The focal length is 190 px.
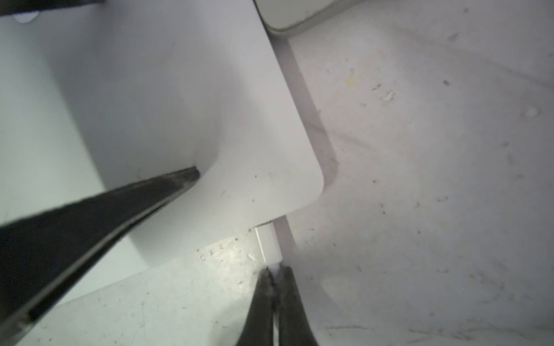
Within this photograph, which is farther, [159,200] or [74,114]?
[74,114]

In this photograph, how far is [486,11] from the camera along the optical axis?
0.256 feet

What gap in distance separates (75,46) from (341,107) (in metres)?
0.12

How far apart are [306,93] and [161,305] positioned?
132 millimetres

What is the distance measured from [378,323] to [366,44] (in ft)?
0.39

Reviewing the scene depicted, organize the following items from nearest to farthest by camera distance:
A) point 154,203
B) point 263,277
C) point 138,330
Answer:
point 154,203, point 263,277, point 138,330

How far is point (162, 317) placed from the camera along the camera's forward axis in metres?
0.11

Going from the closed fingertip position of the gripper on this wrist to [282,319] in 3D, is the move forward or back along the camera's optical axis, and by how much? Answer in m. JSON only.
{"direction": "back", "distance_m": 0.031}

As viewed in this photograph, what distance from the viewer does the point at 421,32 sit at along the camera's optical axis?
0.268ft

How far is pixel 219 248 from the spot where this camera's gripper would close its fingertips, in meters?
0.03

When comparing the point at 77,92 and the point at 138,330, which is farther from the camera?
the point at 138,330

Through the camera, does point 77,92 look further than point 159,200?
Yes

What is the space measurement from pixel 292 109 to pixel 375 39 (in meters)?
0.05

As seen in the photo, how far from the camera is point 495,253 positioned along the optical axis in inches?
3.24

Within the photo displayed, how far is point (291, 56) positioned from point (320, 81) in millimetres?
17

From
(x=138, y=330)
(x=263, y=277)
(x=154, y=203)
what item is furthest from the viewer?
(x=138, y=330)

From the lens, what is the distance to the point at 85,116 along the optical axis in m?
0.09

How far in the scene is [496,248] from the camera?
8.2 cm

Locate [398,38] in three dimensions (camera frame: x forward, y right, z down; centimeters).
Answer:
(8.3, 5.3, -5.2)

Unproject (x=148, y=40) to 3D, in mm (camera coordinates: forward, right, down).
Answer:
(85, -55, -53)

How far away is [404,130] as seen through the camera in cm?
8.5

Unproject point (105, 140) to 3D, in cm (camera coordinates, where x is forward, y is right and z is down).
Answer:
(9.0, -7.8, -1.2)

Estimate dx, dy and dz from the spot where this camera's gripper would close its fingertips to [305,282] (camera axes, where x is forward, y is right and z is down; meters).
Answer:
(0.001, 0.015, 0.002)

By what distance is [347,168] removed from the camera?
9.0 cm

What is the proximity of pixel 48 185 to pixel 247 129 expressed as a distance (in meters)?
0.10

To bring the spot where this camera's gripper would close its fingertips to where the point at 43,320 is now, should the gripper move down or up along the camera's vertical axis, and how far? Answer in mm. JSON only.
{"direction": "down", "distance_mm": 40}

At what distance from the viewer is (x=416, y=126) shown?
84 mm
